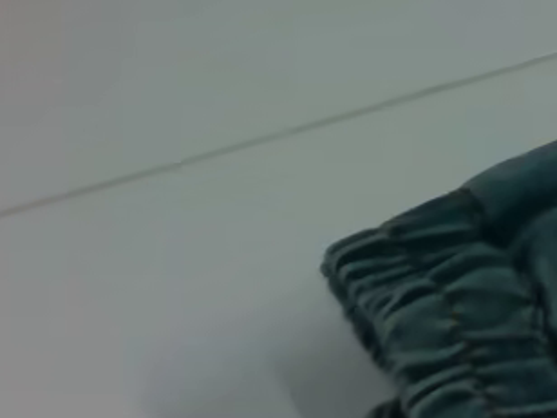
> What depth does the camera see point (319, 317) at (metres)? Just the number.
0.319
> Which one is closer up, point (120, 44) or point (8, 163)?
point (8, 163)
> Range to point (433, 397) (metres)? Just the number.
0.257
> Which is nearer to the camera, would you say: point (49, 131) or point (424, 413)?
point (424, 413)
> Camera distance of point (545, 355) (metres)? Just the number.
0.265
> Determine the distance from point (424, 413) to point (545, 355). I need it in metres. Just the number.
0.034
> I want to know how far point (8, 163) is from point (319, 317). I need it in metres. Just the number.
0.148
